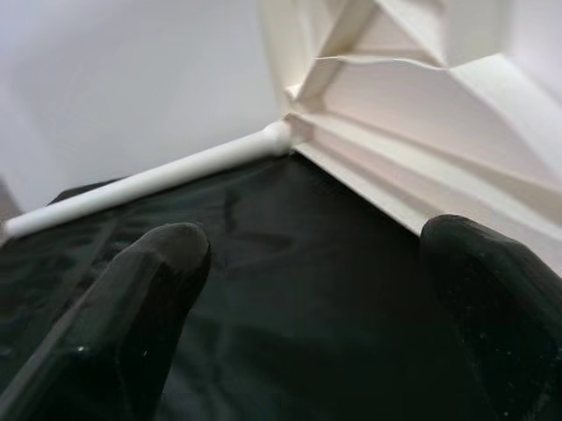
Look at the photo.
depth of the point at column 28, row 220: 461 mm
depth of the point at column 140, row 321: 61 mm
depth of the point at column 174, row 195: 475 mm
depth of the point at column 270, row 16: 479 mm
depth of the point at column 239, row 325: 247 mm
